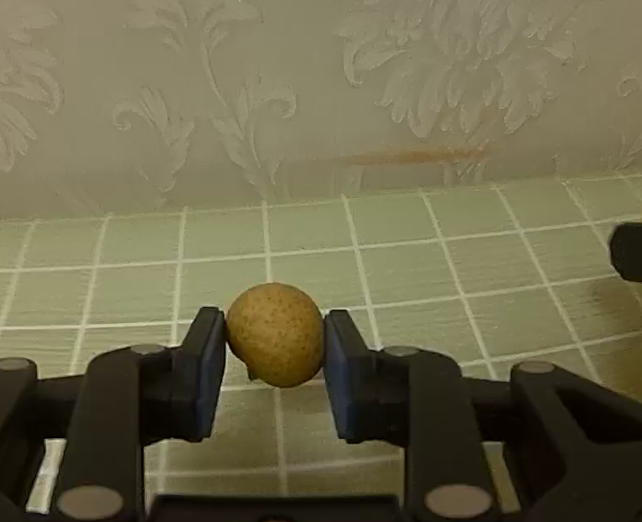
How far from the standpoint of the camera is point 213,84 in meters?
0.28

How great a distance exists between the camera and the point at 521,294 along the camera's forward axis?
9.50 inches

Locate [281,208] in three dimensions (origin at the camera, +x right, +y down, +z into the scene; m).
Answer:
(-0.019, -0.024, 0.291)

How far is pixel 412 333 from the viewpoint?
0.747 ft

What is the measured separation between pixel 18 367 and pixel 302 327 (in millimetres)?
70

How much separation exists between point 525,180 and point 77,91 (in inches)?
8.96

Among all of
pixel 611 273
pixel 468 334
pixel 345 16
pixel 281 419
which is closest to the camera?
pixel 281 419

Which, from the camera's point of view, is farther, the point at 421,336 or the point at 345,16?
the point at 345,16

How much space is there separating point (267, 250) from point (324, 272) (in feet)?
0.09

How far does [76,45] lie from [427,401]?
24.7cm

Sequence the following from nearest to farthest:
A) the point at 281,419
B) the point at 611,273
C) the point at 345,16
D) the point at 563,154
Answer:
the point at 281,419
the point at 611,273
the point at 345,16
the point at 563,154

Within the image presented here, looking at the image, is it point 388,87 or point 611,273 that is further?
point 388,87

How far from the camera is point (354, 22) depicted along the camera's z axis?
0.905 feet

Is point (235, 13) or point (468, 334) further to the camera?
point (235, 13)

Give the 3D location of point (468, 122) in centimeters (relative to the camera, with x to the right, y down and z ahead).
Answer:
(7.7, -7.0, 31.2)

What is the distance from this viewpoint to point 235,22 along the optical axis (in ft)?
0.88

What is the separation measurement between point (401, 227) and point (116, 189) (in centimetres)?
14.7

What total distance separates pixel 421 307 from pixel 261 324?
0.11 metres

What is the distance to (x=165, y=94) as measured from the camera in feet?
0.94

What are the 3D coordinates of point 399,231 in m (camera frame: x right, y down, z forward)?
(0.035, -0.013, 0.277)

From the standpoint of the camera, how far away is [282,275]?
0.836ft

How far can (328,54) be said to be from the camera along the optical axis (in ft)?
0.93

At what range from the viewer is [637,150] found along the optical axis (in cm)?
33.6
